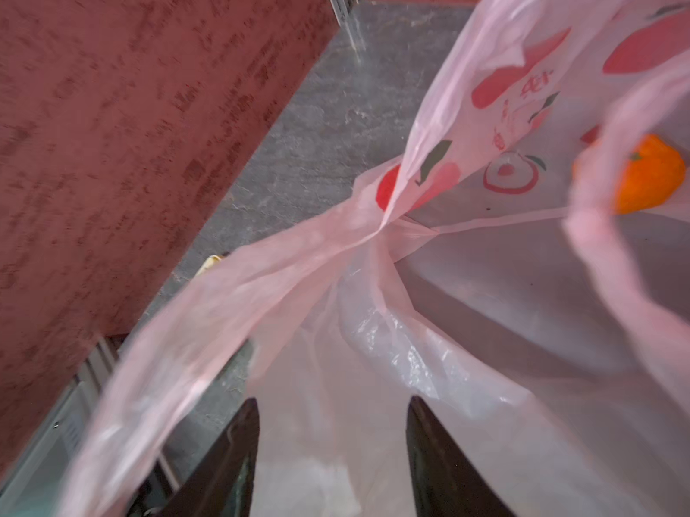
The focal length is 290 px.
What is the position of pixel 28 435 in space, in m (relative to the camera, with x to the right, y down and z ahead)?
(-0.523, 0.274, 0.455)

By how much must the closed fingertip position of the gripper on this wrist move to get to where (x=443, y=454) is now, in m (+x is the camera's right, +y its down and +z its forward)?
(0.030, -0.004, -0.023)

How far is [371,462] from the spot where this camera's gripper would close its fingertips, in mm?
234

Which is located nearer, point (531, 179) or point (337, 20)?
point (531, 179)

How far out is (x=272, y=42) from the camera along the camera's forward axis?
49.3 cm

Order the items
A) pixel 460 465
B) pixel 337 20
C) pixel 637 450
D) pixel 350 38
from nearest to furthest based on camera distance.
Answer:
pixel 460 465
pixel 637 450
pixel 350 38
pixel 337 20

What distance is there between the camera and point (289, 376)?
0.34m

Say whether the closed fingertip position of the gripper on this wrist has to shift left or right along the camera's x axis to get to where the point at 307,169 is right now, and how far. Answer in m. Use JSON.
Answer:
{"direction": "left", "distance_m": 0.052}

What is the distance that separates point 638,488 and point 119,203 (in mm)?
626

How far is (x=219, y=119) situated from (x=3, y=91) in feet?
0.82

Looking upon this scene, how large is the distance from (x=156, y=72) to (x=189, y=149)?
0.11m

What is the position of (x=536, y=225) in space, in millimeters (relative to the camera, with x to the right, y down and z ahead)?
(190, -31, 301)

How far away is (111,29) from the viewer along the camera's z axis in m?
0.33

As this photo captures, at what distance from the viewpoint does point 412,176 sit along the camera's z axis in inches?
5.38

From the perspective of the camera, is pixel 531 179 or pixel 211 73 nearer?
pixel 531 179

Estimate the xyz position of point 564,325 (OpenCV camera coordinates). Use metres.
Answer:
(0.191, 0.054, 0.268)

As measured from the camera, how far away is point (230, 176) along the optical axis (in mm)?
544

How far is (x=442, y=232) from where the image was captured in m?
0.33

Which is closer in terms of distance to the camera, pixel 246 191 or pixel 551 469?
pixel 551 469

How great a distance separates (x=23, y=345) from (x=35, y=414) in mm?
136

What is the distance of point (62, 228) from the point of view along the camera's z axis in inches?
14.79

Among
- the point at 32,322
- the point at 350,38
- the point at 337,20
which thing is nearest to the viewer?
the point at 32,322

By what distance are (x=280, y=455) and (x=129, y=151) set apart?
0.43m

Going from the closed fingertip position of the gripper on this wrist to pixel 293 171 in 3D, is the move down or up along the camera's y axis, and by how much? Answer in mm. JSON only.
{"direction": "up", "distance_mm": 175}

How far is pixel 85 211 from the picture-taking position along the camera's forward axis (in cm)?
38.8

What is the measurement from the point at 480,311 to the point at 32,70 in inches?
21.01

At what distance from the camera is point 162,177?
0.45 meters
